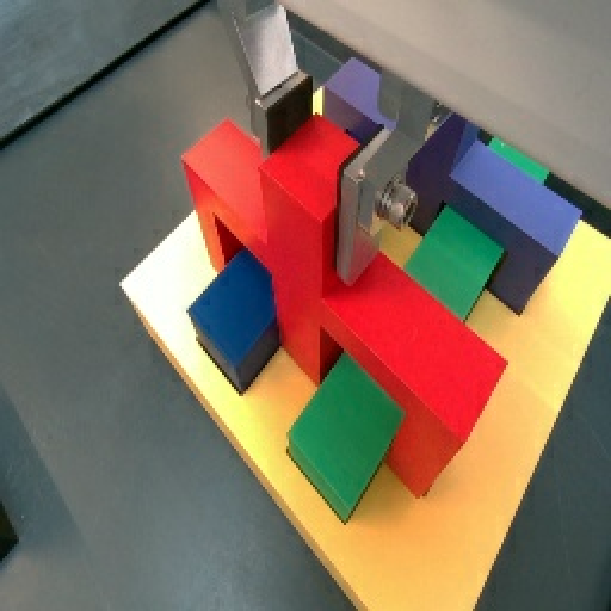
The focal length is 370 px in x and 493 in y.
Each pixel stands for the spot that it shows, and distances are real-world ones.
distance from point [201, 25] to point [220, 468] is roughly 0.383 meters
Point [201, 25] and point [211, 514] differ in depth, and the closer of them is point [211, 514].
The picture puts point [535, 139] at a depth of 0.062 meters.
